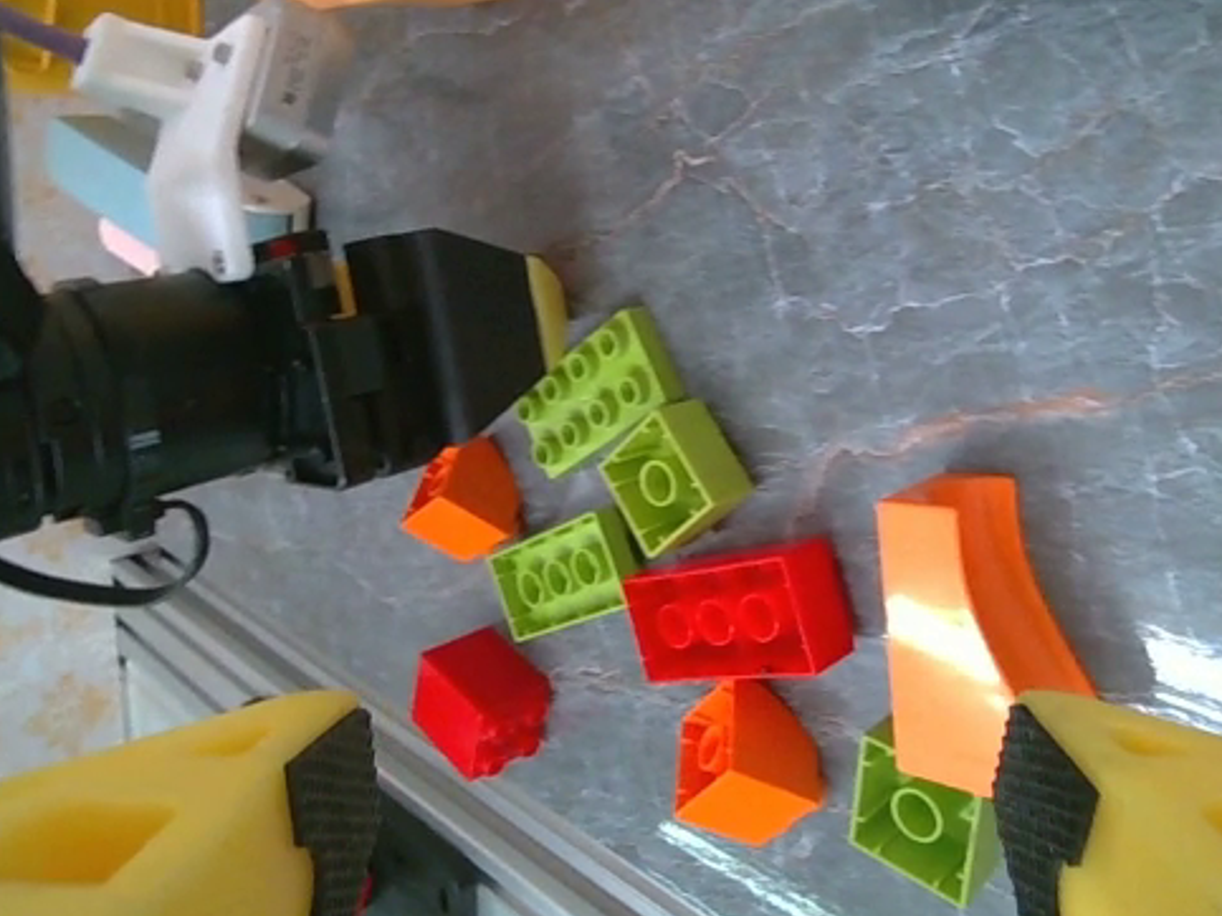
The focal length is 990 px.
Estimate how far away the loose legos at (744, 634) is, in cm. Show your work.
Real span: about 3.4 cm
Opposite edges: (730, 556), (753, 677)
Apparent span = sqrt((753 - 730)^2 + (677 - 556)^2) = 123 px
Depth = focal length * real span / apparent span = 990 * 3.4 / 123 = 27.4 cm
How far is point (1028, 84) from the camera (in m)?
0.22
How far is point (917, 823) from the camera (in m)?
0.23
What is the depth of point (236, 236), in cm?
25.2
